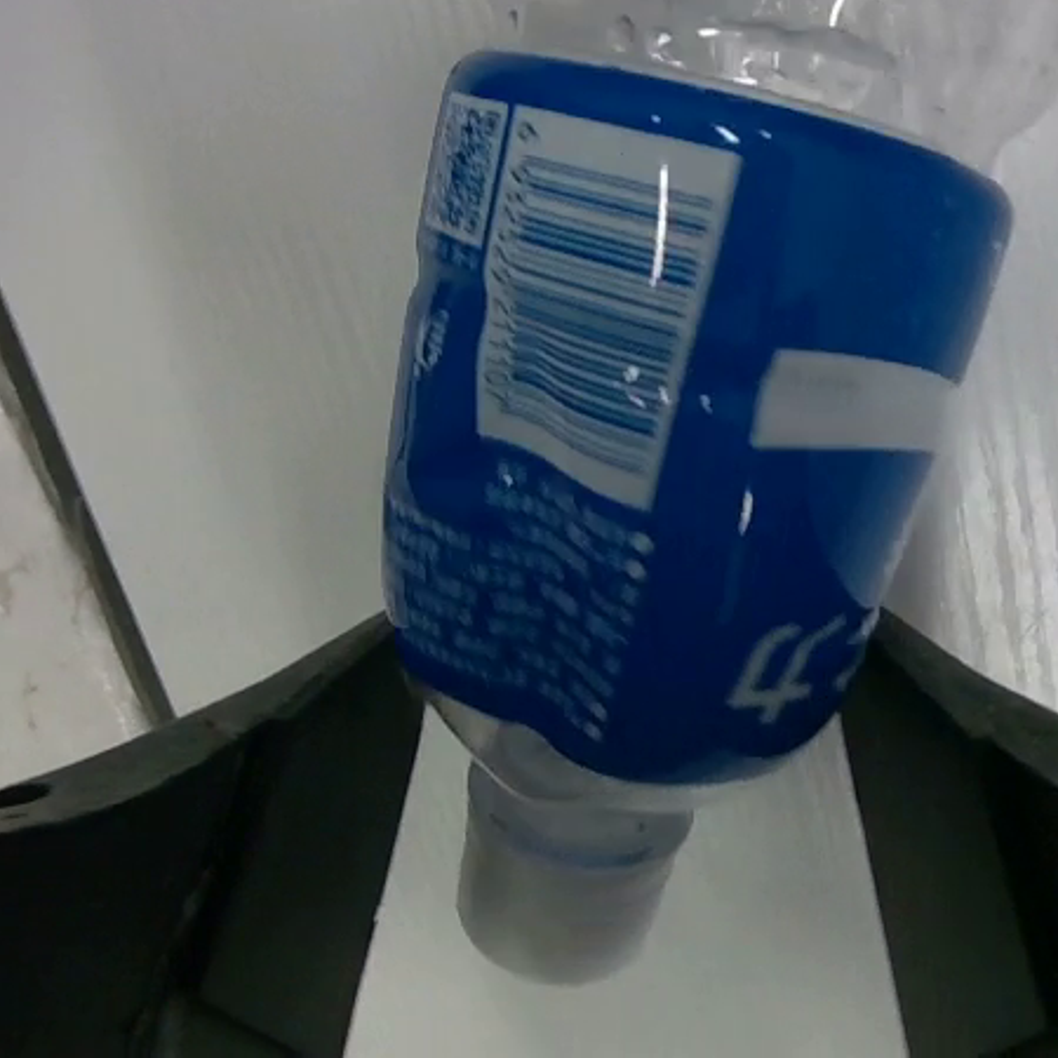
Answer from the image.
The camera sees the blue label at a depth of 8.7 centimeters.
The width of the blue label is 5.8 centimeters.
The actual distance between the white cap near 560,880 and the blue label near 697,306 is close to 7.6 centimeters.
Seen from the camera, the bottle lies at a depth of 8.5 centimeters.
